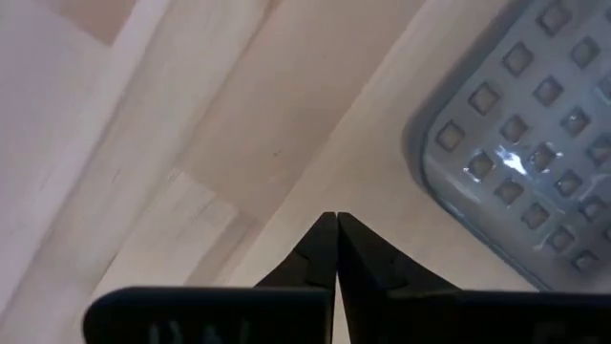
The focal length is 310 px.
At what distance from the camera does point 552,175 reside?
12.8 cm

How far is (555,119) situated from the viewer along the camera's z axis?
12.5cm

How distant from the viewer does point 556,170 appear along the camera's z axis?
0.420 ft

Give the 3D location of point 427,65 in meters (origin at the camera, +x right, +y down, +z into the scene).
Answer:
(0.048, -0.044, 0.123)

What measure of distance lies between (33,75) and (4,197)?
5.5 centimetres

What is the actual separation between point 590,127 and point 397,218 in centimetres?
8.7

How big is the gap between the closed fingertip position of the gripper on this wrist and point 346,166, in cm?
3.0

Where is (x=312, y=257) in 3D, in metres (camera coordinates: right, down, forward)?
(0.001, 0.019, 0.071)

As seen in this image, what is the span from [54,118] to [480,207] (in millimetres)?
184

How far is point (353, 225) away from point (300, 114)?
5.5 cm

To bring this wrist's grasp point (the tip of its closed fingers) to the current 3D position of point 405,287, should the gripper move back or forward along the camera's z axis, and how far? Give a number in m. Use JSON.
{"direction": "back", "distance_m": 0.051}

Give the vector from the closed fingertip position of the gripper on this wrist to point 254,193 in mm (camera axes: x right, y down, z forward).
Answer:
(-33, -11, 22)

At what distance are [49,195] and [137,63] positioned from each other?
0.229ft

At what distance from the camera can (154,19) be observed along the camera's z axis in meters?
0.12

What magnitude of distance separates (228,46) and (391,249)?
9.9cm

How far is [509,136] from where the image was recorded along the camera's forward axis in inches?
4.98

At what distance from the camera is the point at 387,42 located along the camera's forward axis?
122 millimetres

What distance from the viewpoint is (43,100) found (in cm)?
12.7

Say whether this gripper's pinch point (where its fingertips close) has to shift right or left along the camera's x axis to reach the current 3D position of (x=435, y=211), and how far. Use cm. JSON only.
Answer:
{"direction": "right", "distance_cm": 4.4}

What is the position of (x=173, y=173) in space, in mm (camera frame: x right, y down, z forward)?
(-57, -1, 131)

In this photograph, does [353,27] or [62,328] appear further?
[62,328]

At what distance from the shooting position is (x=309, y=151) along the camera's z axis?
129mm

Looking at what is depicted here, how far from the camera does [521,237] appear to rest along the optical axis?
0.13m
